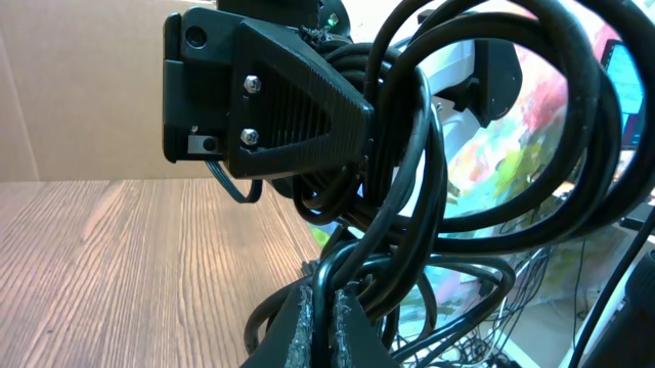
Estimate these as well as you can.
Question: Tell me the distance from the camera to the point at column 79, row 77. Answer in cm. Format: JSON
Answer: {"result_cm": 68.3}

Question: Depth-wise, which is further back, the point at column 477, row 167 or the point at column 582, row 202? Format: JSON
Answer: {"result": "point at column 477, row 167"}

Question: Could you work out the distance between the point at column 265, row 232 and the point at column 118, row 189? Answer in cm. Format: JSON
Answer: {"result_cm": 36.9}

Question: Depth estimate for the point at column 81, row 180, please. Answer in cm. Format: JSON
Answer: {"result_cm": 77.0}

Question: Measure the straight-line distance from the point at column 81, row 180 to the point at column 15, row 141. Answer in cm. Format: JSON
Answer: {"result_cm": 13.8}

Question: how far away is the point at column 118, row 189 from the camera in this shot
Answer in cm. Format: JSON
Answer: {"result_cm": 75.8}

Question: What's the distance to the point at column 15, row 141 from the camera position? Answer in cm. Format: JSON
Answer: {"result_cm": 69.7}

